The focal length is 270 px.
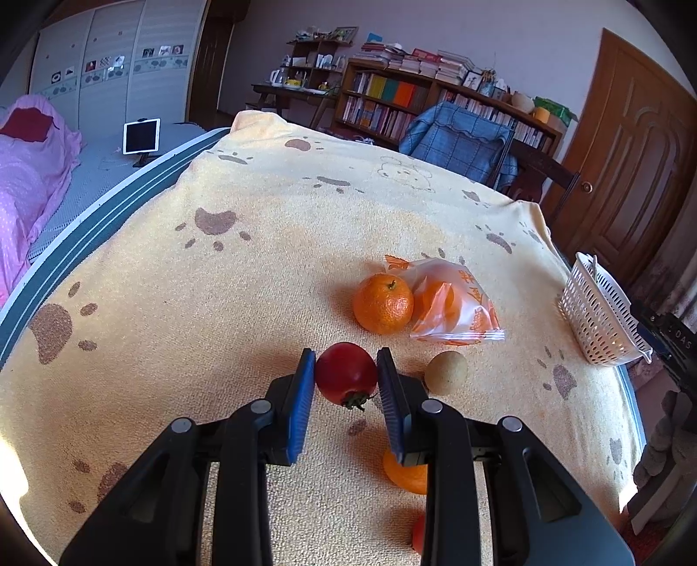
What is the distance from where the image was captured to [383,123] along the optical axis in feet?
5.540

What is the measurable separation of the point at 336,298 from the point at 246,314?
65 mm

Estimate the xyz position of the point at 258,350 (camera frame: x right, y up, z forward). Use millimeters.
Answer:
(-51, -37, 147)

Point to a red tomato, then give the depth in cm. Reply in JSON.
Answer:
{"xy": [346, 377], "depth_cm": 11.1}

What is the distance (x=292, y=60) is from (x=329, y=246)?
3.099 meters

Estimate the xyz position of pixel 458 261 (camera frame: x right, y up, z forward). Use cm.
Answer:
(12.3, 2.8, 27.5)

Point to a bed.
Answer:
[26, 182]

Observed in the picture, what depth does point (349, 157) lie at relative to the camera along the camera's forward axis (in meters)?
0.400

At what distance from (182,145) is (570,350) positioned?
65.8 centimetres

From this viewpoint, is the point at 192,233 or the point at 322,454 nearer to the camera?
the point at 322,454

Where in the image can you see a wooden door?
(632, 165)

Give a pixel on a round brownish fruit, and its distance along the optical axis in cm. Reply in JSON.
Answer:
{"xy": [445, 372], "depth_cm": 14.6}

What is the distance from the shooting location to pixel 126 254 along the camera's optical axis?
0.501ft

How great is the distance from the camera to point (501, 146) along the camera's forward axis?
1.002m

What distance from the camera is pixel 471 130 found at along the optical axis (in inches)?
42.78

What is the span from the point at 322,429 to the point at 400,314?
0.082 m

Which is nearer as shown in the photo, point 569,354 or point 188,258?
point 188,258

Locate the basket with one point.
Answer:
(597,317)

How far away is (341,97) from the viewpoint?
1781mm

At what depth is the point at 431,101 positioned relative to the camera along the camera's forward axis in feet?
4.330

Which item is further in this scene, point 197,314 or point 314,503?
point 197,314

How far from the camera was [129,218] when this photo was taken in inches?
6.68
